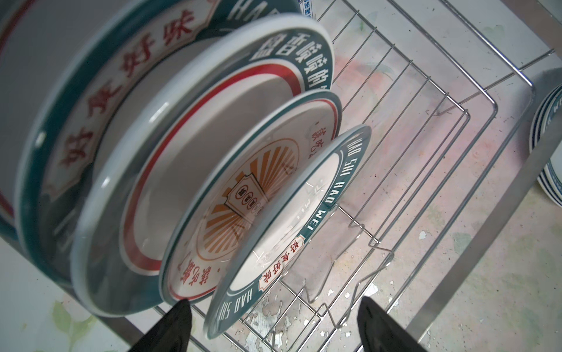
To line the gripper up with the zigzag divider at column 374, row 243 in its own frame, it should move 14.0 centimetres to the right and 9.1 centimetres down.
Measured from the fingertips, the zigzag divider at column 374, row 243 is 22.2 centimetres away.
